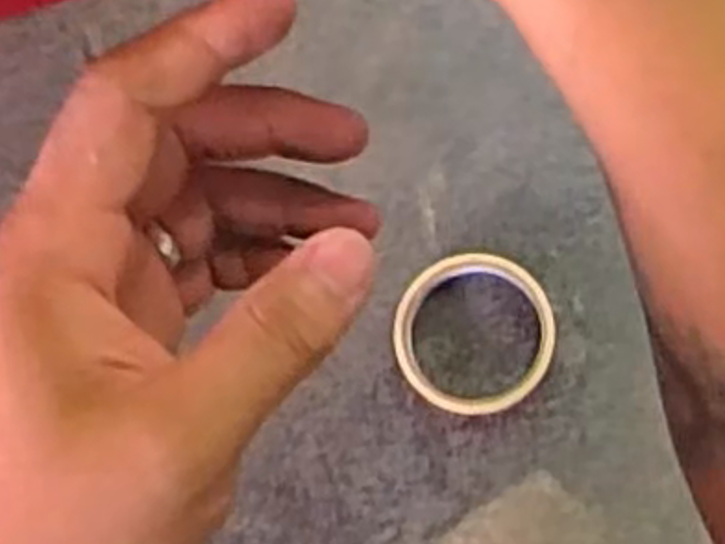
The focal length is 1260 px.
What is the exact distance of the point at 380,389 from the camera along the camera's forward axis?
2.416 ft

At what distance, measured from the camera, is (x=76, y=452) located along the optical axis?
272 millimetres

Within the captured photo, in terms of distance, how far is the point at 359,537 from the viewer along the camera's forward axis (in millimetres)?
730

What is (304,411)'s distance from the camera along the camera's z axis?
0.745 meters

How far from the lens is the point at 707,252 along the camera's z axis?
0.299 m

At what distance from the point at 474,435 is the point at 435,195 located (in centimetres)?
14.5

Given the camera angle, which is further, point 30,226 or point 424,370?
point 424,370

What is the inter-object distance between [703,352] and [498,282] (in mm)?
428

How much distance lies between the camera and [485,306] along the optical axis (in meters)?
0.741

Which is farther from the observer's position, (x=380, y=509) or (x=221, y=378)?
(x=380, y=509)

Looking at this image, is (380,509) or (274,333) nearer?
(274,333)

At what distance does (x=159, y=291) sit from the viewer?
0.333 m

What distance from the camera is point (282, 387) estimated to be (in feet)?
0.911

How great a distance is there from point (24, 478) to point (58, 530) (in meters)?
0.014

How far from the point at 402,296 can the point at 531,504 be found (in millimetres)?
141

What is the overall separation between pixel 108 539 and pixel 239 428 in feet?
0.118

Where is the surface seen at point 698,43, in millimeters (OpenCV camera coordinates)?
(74, -50, 276)

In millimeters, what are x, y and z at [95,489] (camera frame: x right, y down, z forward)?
(-56, 46, 271)

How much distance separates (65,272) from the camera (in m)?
0.283

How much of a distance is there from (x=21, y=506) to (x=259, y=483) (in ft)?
1.549

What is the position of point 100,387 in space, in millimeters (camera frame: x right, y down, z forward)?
(-56, 25, 279)
